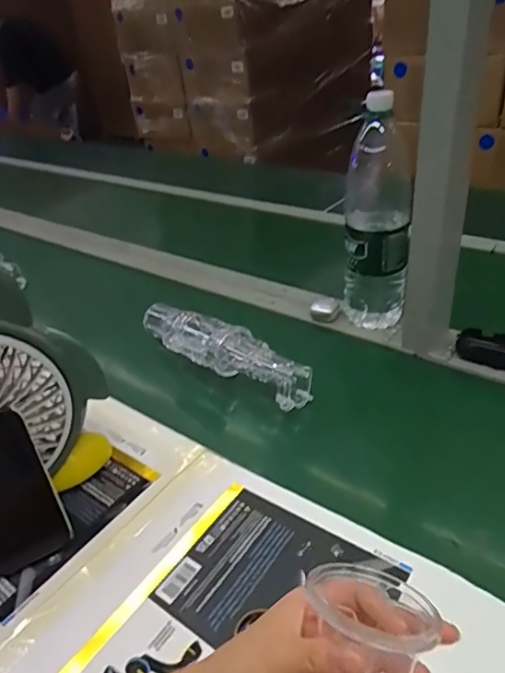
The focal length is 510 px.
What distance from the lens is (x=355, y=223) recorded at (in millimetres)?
709

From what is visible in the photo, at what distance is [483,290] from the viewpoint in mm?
991

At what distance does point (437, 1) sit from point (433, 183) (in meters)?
0.177

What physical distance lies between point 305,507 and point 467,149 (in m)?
0.441

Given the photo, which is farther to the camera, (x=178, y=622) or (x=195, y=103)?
(x=195, y=103)

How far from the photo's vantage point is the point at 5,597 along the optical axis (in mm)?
472

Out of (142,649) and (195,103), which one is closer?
(142,649)

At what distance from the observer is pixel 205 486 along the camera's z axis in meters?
0.550

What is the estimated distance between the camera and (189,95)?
2.468 meters

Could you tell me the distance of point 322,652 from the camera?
259mm

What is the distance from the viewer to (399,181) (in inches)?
27.43

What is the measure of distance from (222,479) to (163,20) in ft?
6.944

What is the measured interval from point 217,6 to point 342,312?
180.8 cm

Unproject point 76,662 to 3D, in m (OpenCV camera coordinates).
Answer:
(-0.142, 0.264, 0.416)

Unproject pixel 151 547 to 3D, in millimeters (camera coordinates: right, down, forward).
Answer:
(-97, 203, 494)

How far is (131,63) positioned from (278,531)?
2576 mm

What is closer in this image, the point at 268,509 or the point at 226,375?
the point at 268,509

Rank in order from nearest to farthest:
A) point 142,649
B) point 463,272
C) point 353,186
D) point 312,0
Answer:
point 142,649
point 353,186
point 463,272
point 312,0

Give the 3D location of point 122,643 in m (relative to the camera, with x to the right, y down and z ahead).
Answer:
(-0.107, 0.252, 0.422)

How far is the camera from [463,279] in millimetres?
1009

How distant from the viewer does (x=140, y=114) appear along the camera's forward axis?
8.349ft

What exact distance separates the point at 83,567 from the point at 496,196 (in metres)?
1.439

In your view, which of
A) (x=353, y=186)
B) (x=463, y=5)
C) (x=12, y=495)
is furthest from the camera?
(x=353, y=186)
